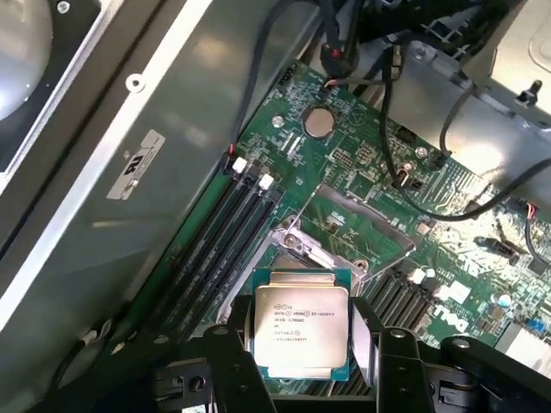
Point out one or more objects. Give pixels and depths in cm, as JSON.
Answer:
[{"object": "cpu", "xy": [302, 320], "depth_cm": 13.8}]

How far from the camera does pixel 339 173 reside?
0.780ft

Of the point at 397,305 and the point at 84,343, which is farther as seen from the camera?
the point at 397,305

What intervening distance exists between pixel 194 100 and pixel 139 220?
0.07 metres

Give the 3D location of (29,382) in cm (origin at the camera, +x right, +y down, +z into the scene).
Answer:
(-12.2, 8.5, 16.6)

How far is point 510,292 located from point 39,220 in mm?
275

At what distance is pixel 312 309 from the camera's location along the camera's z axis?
13.9cm

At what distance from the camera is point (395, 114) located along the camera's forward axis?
25.0 centimetres

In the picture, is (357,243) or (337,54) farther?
(357,243)

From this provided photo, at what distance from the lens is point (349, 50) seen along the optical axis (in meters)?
0.24

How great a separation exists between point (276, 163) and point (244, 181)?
2.8 centimetres

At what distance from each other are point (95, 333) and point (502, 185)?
301 millimetres

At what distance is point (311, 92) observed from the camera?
0.24 m

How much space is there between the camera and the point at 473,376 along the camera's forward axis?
0.09 m

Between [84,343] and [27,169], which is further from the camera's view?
[84,343]

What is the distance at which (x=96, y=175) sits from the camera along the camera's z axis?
88mm

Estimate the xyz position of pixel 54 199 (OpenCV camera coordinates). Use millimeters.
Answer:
(-57, -3, 87)

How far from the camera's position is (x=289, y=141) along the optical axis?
23.9 cm
